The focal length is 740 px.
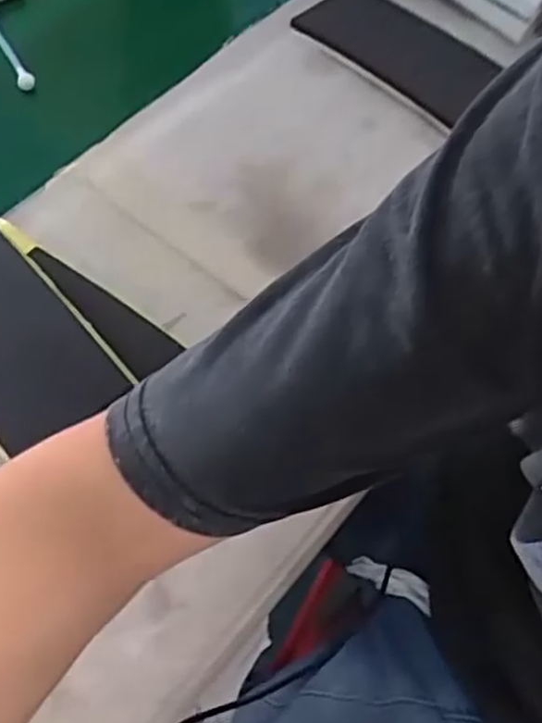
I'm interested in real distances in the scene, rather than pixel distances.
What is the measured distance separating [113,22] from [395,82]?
306mm

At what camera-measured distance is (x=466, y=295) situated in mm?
244

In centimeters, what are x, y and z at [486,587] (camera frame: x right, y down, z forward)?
(16.8, 17.7, 58.4)

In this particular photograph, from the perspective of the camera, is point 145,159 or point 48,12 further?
point 48,12

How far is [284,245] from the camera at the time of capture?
584 mm

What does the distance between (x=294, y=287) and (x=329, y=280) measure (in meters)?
0.016

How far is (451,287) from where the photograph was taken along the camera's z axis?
243mm

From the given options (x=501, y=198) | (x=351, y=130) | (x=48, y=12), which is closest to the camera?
(x=501, y=198)

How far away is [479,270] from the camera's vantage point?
0.795 ft

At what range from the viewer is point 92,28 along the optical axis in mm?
774

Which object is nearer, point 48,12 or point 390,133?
point 390,133

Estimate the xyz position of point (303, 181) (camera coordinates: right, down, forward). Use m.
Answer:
(0.026, -0.146, 0.617)

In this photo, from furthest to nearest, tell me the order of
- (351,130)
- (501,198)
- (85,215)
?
(351,130) > (85,215) > (501,198)

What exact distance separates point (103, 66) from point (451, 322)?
682mm

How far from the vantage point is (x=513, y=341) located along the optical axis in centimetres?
24.8

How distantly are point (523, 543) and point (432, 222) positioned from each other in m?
0.235

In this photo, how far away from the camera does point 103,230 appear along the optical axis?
0.560 meters

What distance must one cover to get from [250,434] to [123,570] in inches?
2.85

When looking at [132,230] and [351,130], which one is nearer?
[132,230]

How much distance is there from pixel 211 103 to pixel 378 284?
464 mm

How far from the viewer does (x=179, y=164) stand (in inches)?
23.96

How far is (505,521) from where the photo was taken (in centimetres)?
59.5

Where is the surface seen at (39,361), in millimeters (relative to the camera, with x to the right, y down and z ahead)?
(-173, 0, 539)
